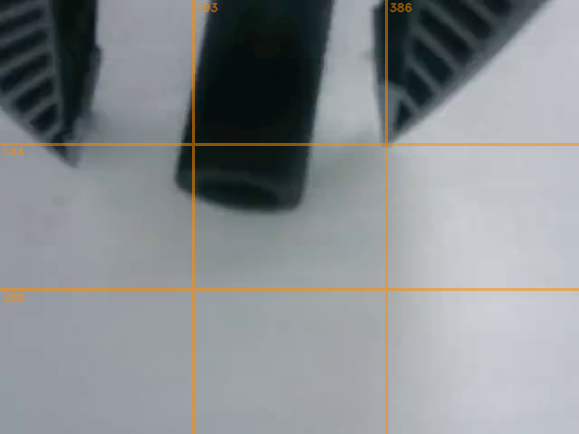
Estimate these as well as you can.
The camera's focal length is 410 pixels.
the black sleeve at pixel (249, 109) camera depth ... 10.2 centimeters
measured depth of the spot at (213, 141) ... 10.3 centimeters
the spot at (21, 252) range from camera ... 15.6 centimeters
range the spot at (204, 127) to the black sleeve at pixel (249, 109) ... 1.2 centimeters
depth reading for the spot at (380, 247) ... 13.4 centimeters
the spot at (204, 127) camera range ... 10.4 centimeters
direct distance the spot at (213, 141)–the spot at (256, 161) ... 1.2 centimeters
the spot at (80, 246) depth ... 15.2 centimeters
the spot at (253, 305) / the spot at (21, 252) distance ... 9.1 centimeters
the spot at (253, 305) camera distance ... 14.5 centimeters
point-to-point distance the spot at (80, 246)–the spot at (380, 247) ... 10.8 centimeters
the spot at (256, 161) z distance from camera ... 10.3 centimeters
